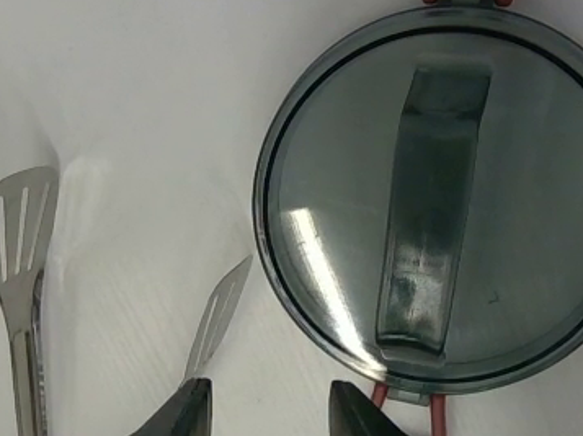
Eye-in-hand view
what length is the lid handle at pixel (435, 155)
Answer in cm. Answer in a sentence. Answer: The estimate for the length of the lid handle at pixel (435, 155) is 10.2 centimeters.
The lid handle at pixel (435, 155) width, in cm? Answer in a sentence. Answer: From the image, the width of the lid handle at pixel (435, 155) is estimated at 2.4 centimeters.
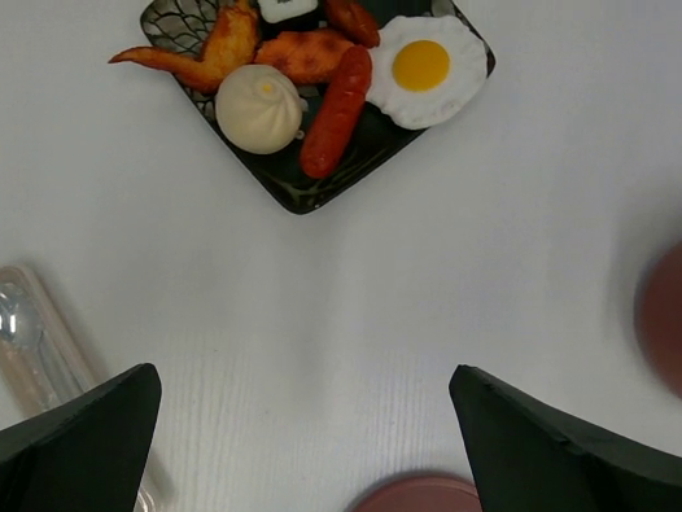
what length is the red sausage at pixel (329, 135)
Answer in cm. Answer in a sentence. Answer: The estimate for the length of the red sausage at pixel (329, 135) is 9.5 centimeters.
The red sausage at pixel (329, 135) width, in cm? Answer in a sentence. Answer: From the image, the width of the red sausage at pixel (329, 135) is estimated at 2.6 centimeters.
